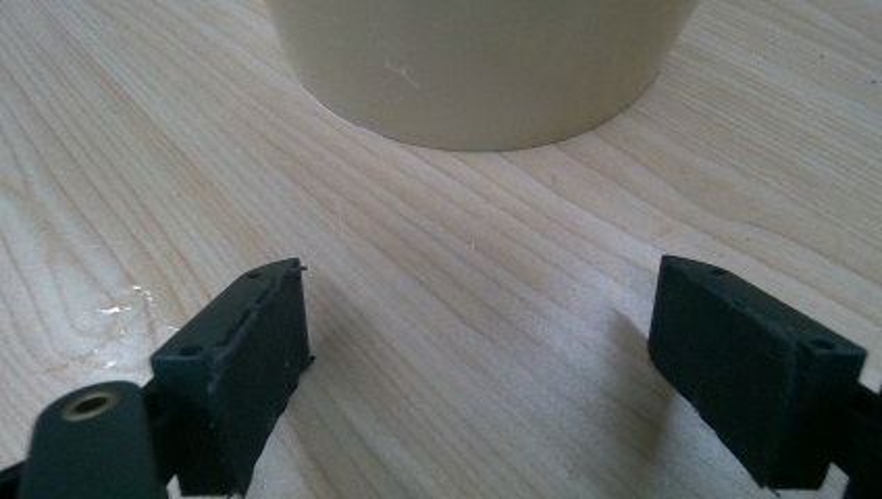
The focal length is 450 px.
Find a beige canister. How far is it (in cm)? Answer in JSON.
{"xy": [479, 63], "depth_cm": 10.3}
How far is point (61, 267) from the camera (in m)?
0.112
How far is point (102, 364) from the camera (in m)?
0.100
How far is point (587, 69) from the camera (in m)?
0.110
